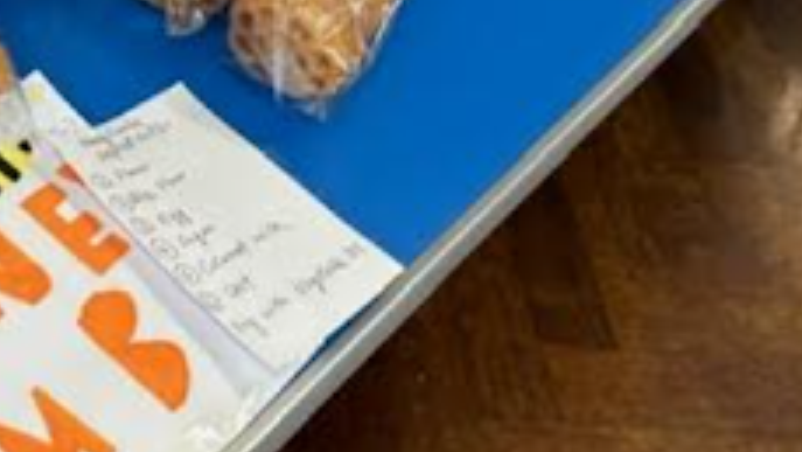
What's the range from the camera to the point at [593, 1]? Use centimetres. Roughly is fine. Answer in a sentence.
The depth of the point at [593, 1] is 133 centimetres.

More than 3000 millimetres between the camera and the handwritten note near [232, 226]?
No

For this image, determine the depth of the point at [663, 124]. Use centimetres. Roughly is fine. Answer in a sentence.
Looking through the camera, the point at [663, 124] is about 184 centimetres away.

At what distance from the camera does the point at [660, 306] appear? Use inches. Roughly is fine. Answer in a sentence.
The point at [660, 306] has a depth from the camera of 67 inches.

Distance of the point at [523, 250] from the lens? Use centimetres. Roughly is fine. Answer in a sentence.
The point at [523, 250] appears at a camera distance of 172 centimetres.

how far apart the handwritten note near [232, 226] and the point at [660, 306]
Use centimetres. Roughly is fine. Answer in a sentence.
The handwritten note near [232, 226] and the point at [660, 306] are 63 centimetres apart.

